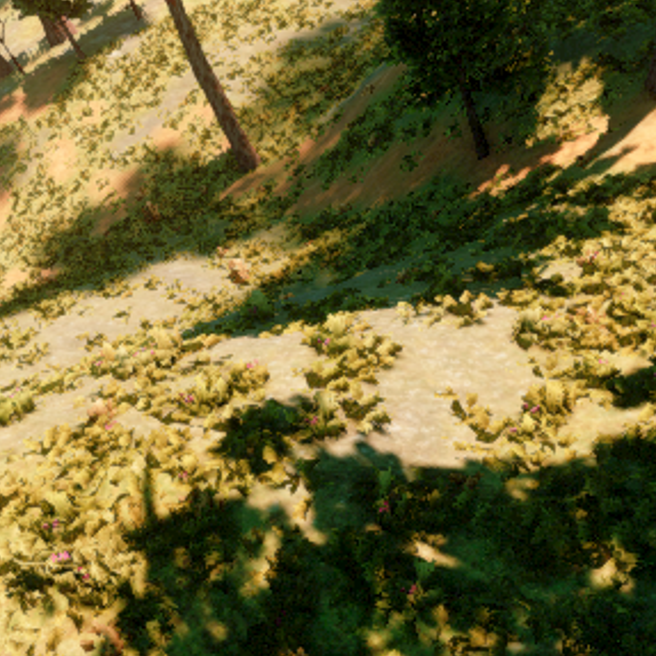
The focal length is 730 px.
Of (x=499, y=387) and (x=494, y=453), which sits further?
(x=499, y=387)

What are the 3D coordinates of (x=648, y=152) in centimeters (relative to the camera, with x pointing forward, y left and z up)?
(1602, -588, 306)

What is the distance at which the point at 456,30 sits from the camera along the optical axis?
663 inches

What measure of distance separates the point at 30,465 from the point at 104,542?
5.69 feet

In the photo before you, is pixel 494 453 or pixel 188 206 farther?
pixel 188 206

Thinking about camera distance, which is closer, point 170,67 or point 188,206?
point 188,206

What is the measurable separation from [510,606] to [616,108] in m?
14.2

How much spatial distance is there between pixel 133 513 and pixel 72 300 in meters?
14.4

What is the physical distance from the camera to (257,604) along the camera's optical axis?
637 centimetres

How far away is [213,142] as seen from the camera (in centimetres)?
3113

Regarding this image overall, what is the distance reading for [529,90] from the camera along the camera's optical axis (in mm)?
20161

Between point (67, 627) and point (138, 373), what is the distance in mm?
4484

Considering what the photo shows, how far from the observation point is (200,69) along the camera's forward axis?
88.0 feet

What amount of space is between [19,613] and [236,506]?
94.4 inches

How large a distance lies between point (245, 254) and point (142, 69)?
49.8ft

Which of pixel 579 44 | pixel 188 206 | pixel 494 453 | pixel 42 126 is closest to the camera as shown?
pixel 494 453

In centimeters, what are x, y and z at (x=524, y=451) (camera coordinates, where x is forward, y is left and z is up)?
(821, -208, -140)

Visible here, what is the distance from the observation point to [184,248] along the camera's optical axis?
25.1 metres

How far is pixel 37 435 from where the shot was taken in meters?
8.70

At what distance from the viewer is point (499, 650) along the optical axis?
5983 millimetres

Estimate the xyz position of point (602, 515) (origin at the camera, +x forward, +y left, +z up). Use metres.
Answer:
(7.06, -2.53, -1.80)

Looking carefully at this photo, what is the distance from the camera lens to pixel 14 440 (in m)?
8.64

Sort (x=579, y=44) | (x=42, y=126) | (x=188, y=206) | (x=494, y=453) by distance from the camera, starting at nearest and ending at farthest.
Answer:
(x=494, y=453)
(x=579, y=44)
(x=188, y=206)
(x=42, y=126)
